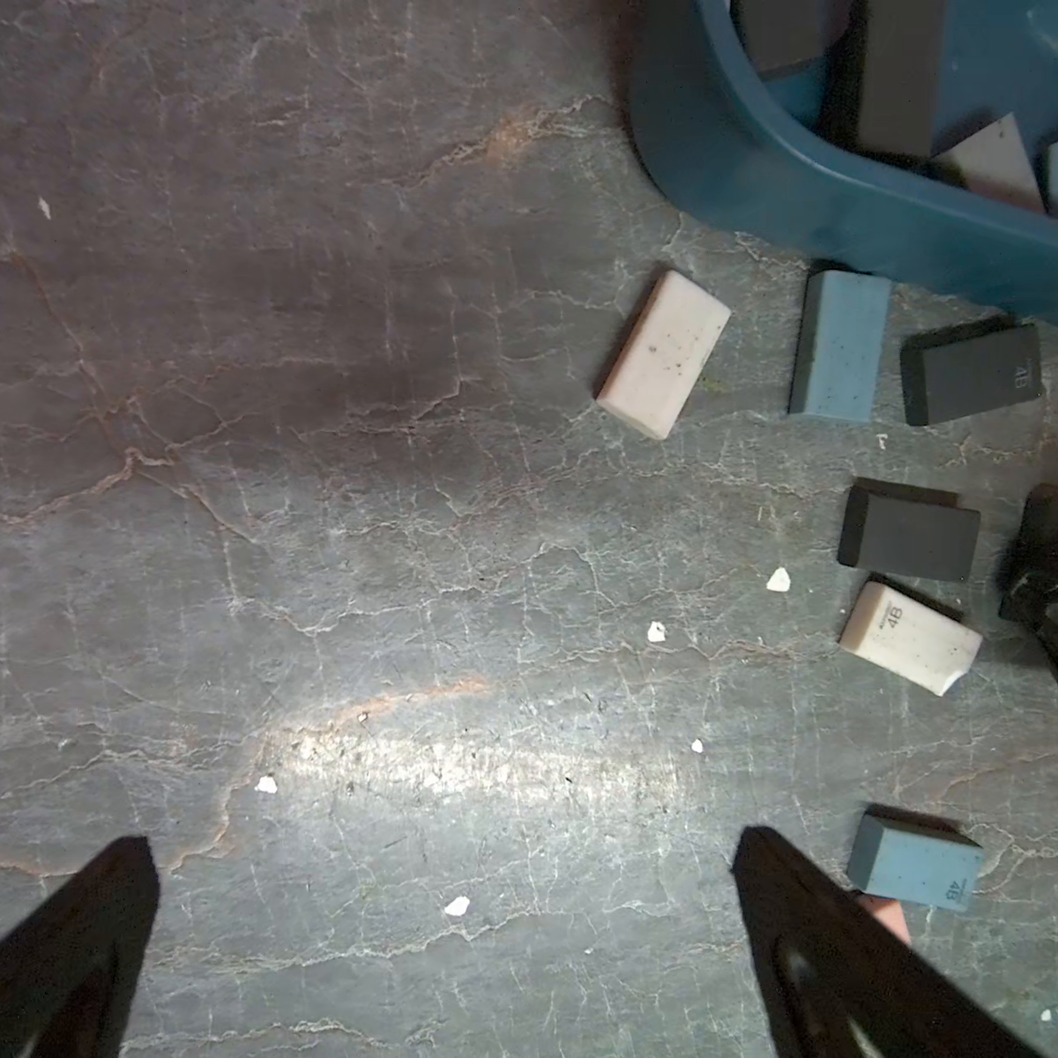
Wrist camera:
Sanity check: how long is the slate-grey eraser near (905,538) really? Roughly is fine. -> Probably 5 centimeters.
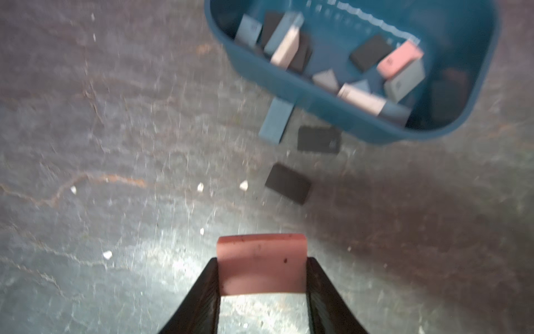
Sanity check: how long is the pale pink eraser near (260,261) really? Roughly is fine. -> Probably 4 centimeters.
